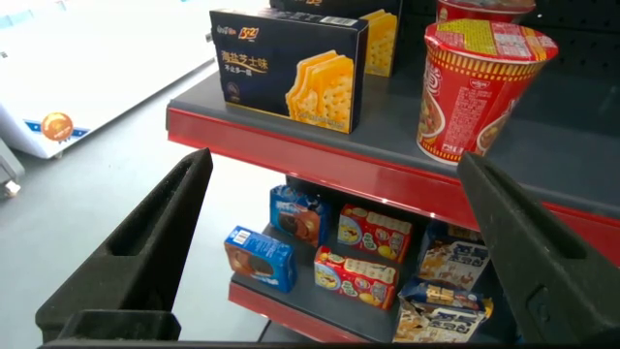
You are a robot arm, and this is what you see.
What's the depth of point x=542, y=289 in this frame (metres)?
0.083 m

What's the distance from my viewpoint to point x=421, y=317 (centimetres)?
44.7 cm

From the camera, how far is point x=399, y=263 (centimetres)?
60.9 cm

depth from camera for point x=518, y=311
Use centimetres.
9.3 cm

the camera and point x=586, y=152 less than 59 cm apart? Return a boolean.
true

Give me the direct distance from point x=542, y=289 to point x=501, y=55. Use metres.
0.172 m

